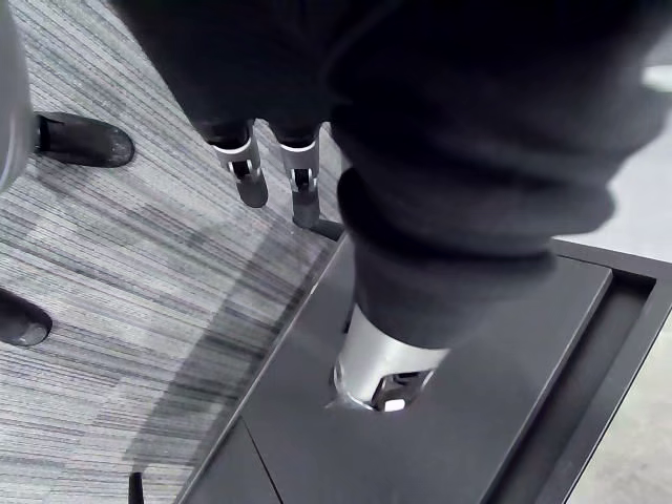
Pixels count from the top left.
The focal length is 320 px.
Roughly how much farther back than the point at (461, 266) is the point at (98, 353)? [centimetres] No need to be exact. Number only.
50
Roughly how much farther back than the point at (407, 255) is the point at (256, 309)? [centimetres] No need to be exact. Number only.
64
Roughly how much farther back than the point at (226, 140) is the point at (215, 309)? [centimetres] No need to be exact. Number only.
53
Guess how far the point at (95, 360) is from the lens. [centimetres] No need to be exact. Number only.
56
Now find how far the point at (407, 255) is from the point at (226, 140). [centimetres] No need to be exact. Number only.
9
